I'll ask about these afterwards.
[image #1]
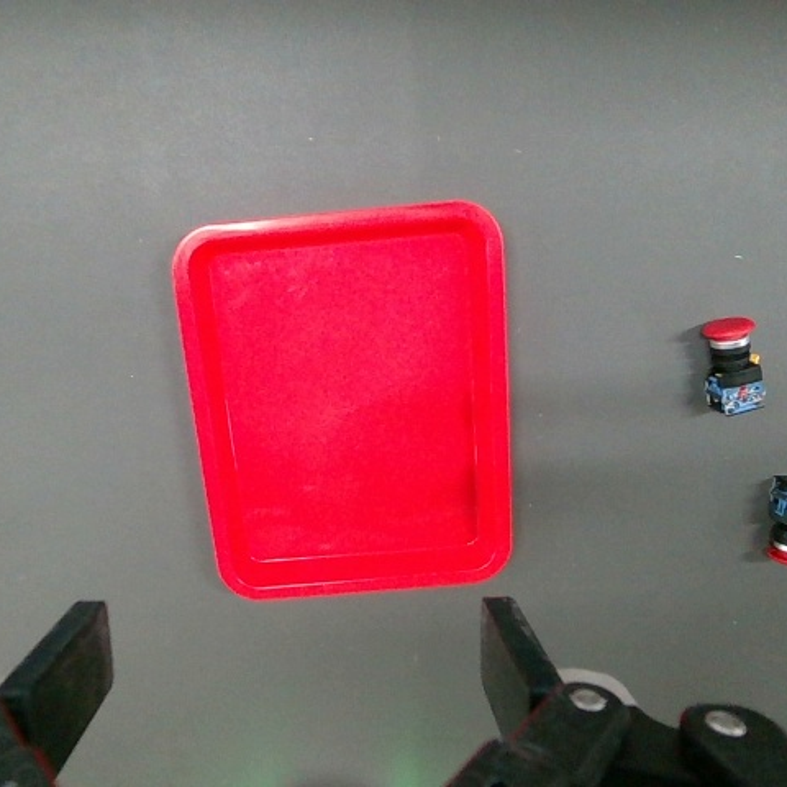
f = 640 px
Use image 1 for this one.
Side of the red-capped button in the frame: right.
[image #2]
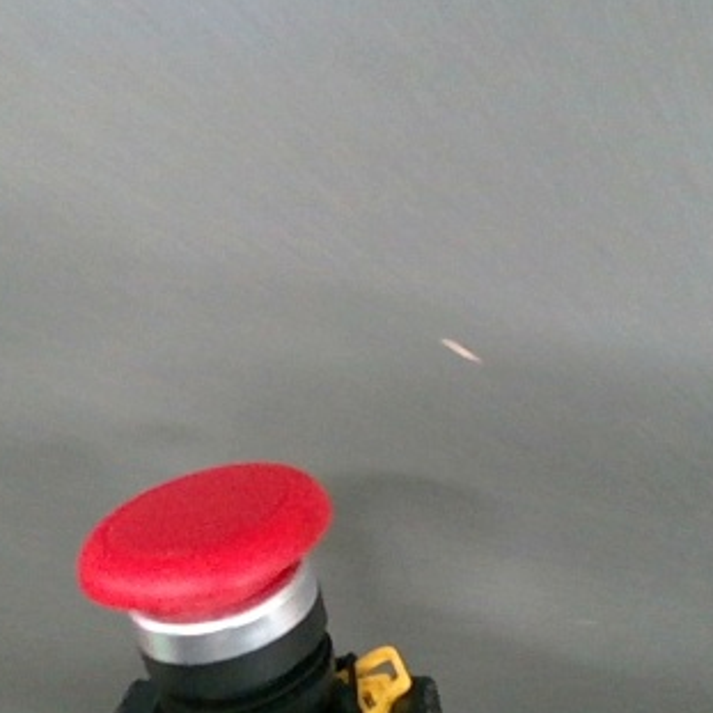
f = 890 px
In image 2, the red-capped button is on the left.
